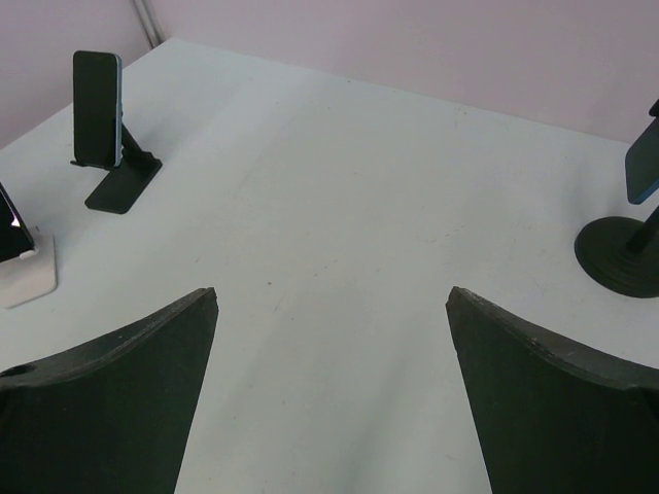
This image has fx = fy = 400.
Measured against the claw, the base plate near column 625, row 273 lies right.
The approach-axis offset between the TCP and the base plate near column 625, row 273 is 18.0 centimetres.
